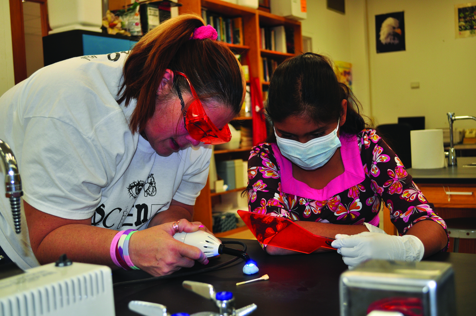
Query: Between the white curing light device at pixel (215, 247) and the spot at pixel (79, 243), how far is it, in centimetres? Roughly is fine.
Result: roughly 25 centimetres
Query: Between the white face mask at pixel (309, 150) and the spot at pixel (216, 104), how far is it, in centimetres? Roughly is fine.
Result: roughly 29 centimetres
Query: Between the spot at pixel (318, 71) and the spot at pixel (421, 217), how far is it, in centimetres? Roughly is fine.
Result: roughly 39 centimetres
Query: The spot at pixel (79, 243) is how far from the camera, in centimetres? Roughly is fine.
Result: roughly 106 centimetres
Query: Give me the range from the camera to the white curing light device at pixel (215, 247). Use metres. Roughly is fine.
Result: roughly 1.14 metres
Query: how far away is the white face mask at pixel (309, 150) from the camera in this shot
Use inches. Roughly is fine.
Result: roughly 55 inches
